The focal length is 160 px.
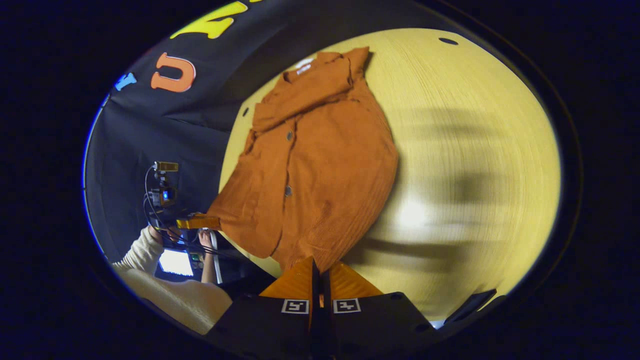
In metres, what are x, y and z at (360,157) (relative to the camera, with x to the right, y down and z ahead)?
(0.056, -0.043, 0.217)

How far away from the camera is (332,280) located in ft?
0.307

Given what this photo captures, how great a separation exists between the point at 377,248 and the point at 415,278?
2.93 inches

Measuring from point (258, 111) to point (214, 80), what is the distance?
1.205 ft

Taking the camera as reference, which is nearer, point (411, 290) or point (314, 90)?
point (411, 290)

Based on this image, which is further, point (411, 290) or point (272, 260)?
point (272, 260)

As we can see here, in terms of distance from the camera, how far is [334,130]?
254mm

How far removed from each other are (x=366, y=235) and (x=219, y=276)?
3.250 ft

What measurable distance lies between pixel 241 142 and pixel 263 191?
34.7 centimetres

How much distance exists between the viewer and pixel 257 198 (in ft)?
1.226

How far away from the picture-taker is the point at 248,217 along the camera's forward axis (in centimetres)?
37.8

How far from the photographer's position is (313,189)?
25.8cm

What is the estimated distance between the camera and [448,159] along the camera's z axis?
145 millimetres

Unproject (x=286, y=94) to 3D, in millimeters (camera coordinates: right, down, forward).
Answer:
(-91, -272, 360)

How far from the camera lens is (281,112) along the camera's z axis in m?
0.334

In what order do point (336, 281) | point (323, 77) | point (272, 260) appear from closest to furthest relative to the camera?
point (336, 281) → point (323, 77) → point (272, 260)

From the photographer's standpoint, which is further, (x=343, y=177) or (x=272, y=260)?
(x=272, y=260)

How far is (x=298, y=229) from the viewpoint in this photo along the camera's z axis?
0.861ft

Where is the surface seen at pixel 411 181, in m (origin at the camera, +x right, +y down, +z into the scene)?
(0.111, -0.003, 0.175)

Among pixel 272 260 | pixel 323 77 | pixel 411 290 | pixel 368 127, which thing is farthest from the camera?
pixel 272 260

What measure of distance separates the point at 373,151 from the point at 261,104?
0.430m

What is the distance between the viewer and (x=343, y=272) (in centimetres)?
10.5
